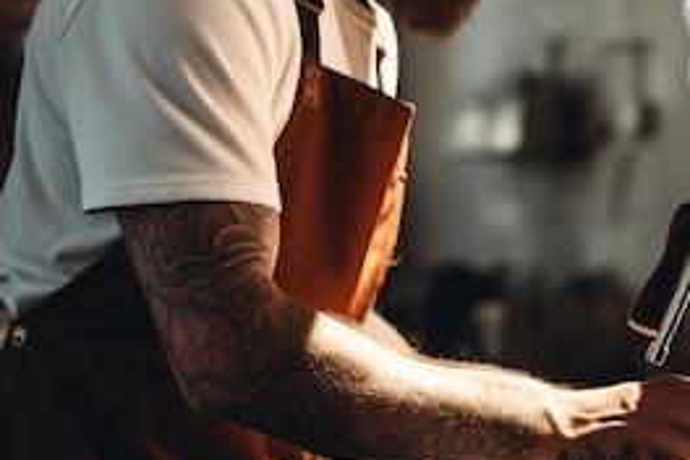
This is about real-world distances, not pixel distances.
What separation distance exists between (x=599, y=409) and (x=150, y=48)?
1.41 ft

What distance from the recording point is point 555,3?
13.9 feet

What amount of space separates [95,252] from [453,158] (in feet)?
10.9

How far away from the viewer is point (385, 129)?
5.86 feet

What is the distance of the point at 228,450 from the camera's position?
1.71 m

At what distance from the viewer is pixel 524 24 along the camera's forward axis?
14.7 feet

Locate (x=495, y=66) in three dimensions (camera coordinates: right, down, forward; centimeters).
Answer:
(32, -35, 465)

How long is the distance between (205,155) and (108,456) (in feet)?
0.99

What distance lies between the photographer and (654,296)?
1645 millimetres

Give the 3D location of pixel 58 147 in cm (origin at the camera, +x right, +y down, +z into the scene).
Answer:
(-23, -7, 174)

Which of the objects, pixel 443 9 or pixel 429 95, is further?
pixel 429 95

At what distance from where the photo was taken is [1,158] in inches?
125

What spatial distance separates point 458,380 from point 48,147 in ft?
1.29

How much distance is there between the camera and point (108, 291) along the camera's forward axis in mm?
1707

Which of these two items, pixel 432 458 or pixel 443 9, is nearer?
pixel 432 458

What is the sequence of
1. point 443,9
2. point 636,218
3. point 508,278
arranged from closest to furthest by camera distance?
point 443,9 < point 636,218 < point 508,278

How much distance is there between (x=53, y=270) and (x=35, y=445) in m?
0.14

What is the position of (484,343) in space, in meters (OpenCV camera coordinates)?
(0.27, 0.22, 4.17)

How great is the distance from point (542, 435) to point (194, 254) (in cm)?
29

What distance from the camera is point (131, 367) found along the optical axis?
1.71 meters

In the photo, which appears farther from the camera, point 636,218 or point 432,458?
point 636,218

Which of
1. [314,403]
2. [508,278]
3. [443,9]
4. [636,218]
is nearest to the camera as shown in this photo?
[314,403]

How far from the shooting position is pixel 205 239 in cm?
155
